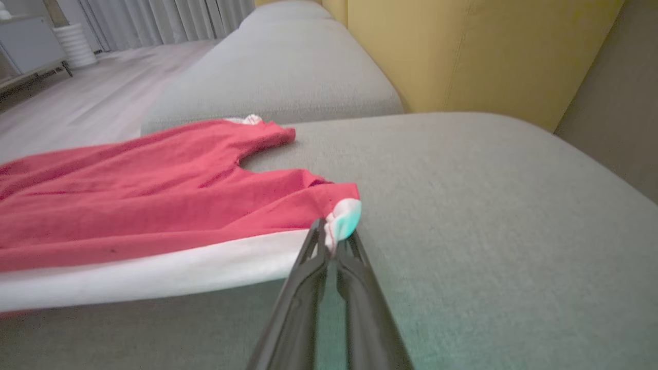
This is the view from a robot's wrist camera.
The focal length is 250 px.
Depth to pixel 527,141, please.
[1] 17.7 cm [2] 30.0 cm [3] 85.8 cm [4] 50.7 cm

2

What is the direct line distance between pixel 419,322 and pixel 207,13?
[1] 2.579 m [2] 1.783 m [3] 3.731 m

3

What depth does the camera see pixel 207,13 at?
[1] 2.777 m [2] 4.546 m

1

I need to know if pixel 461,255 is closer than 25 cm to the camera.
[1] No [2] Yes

2

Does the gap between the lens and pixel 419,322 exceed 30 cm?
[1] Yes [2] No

2

